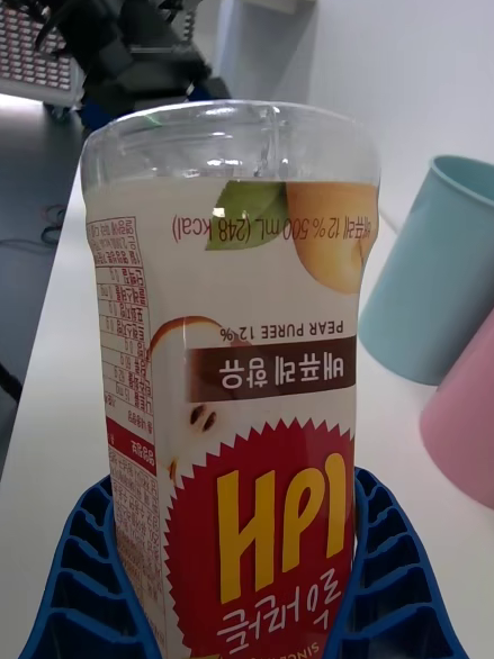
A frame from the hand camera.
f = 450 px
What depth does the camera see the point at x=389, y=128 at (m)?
0.96 meters
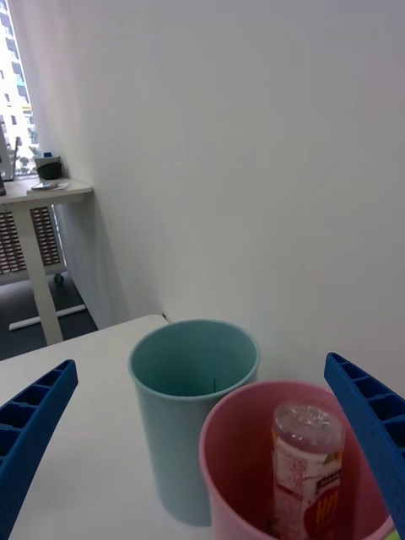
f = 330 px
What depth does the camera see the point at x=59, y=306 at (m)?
2.87 meters
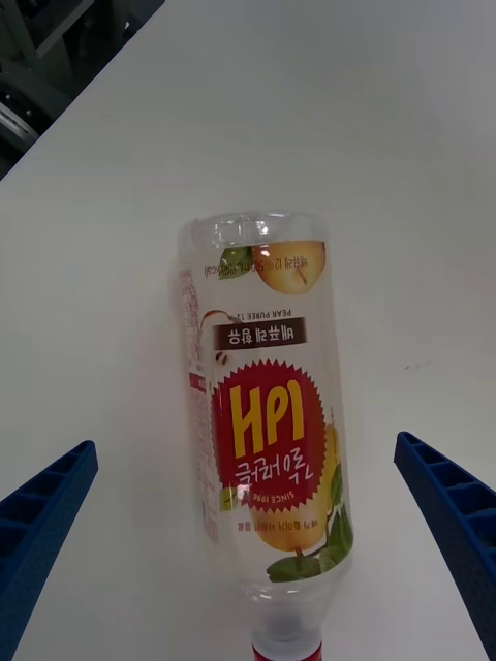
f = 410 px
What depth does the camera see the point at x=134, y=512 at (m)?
0.20 meters
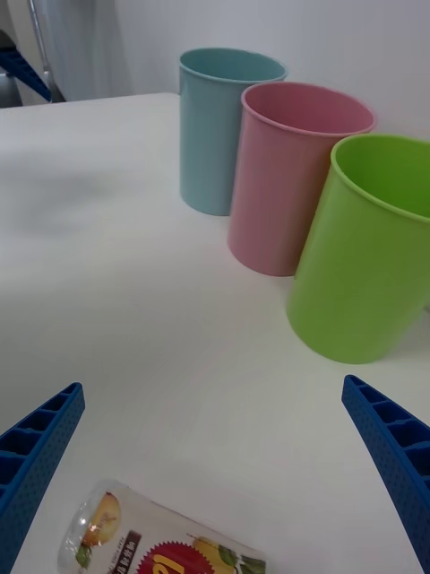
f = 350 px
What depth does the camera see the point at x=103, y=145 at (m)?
0.77 meters
